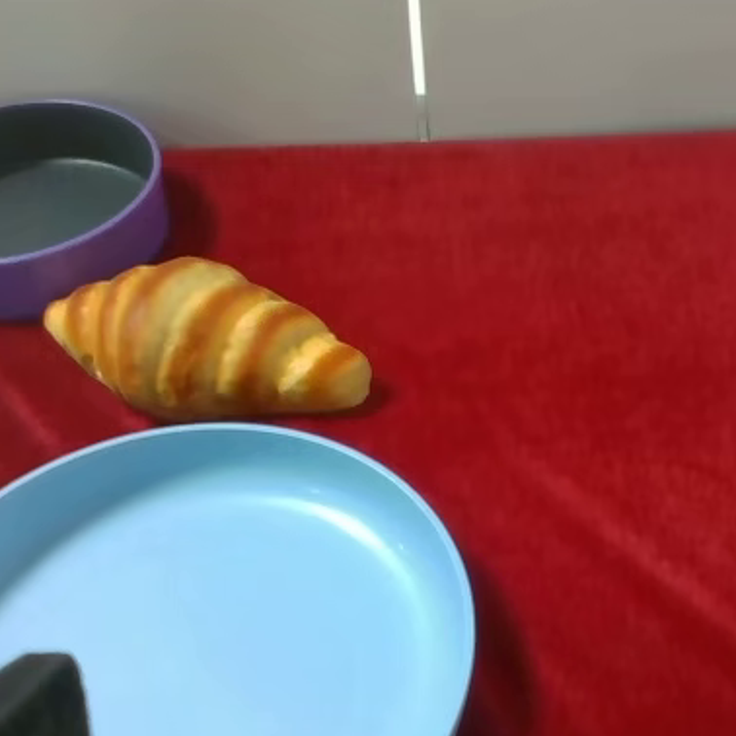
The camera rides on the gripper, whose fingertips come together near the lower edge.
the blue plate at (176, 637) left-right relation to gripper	Left
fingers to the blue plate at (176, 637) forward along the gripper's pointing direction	0.268 m
